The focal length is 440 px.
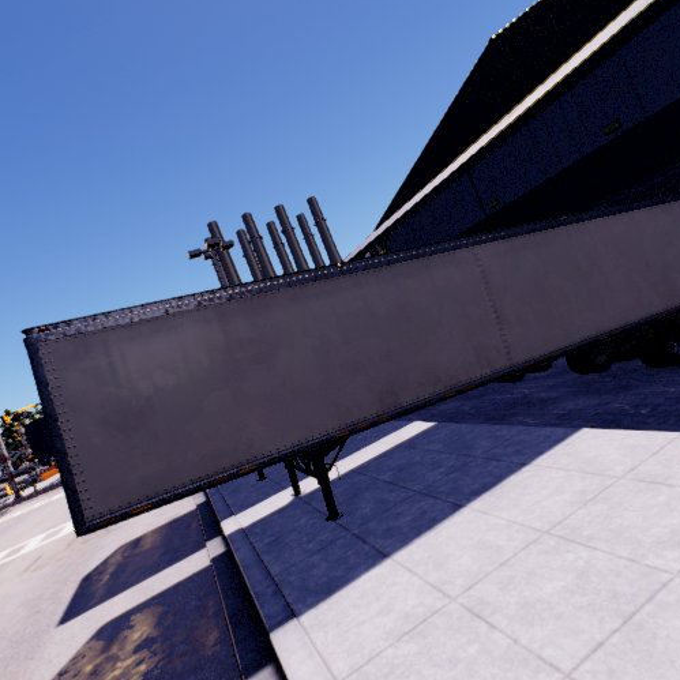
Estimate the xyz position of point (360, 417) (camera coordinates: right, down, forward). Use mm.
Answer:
(328, 1302, 7300)

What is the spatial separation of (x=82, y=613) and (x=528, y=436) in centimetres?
863

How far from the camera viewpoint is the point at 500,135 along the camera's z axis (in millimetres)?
9114

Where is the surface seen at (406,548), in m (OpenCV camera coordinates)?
(0.80, 2.53, 5.30)

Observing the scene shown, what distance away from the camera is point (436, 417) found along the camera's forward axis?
13557mm

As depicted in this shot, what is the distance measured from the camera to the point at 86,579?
9.79 m

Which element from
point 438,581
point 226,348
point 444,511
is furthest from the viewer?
point 226,348

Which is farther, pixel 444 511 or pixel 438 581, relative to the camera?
pixel 444 511

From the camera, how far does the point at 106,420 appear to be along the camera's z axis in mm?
5934

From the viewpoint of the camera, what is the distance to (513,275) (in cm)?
897

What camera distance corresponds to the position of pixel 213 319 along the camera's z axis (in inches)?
263

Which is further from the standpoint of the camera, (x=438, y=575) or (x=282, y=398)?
(x=282, y=398)

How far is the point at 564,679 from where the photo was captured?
9.55ft

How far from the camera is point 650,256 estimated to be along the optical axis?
1060 centimetres

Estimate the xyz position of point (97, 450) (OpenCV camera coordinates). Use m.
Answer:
(-3.32, 1.51, 5.84)

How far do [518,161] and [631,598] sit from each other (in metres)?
15.8

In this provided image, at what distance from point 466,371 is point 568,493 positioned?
3309 mm

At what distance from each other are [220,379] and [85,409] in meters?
1.84

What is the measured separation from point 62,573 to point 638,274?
52.9 feet

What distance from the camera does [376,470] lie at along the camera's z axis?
8.65 m

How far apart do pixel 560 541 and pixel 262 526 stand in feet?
17.5

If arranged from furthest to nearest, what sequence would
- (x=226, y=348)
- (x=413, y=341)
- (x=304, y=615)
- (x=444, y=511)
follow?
(x=413, y=341) → (x=226, y=348) → (x=444, y=511) → (x=304, y=615)

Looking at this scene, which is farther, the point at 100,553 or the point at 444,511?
the point at 100,553
